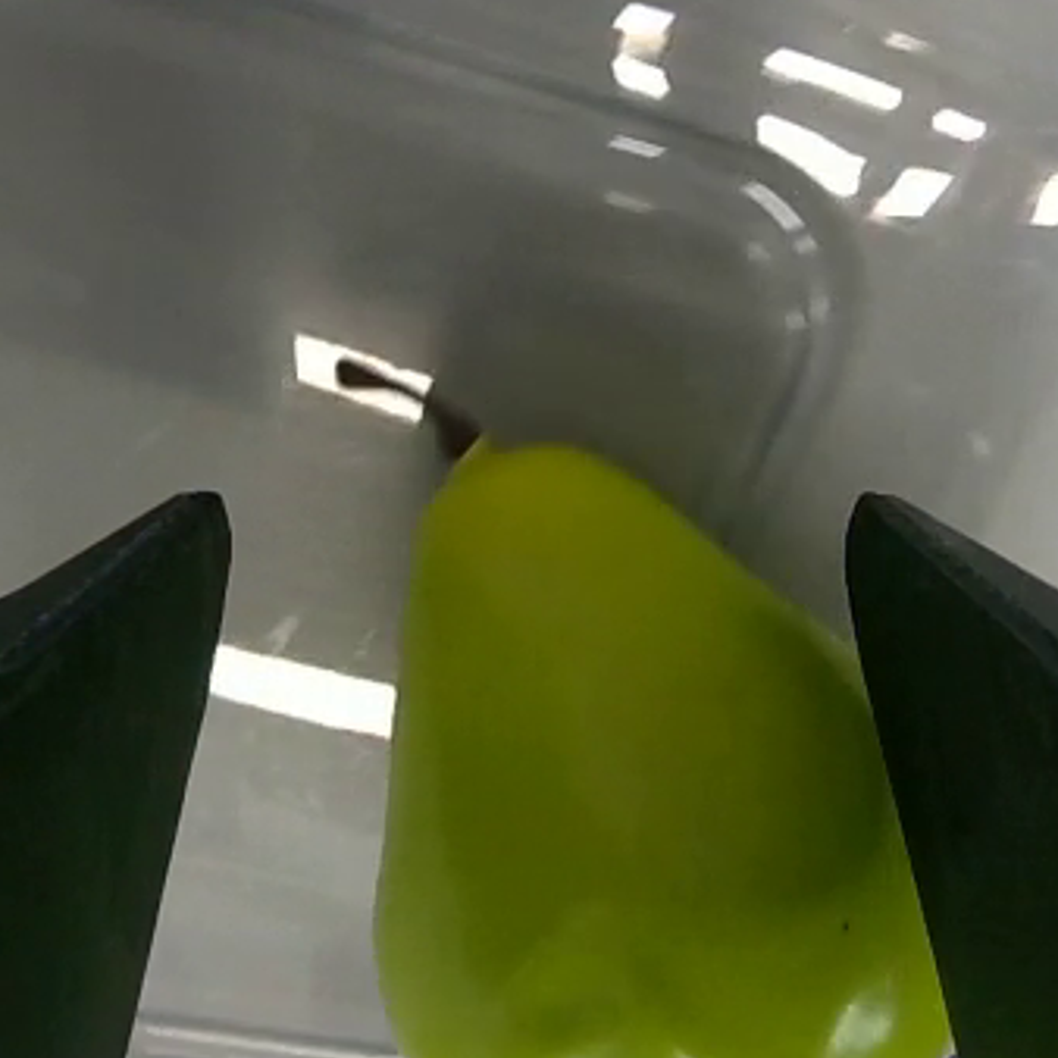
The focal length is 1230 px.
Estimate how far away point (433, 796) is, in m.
0.134
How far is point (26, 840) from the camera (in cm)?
9.3
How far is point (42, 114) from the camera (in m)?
0.145
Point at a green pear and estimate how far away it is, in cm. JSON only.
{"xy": [643, 903], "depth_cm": 11.7}
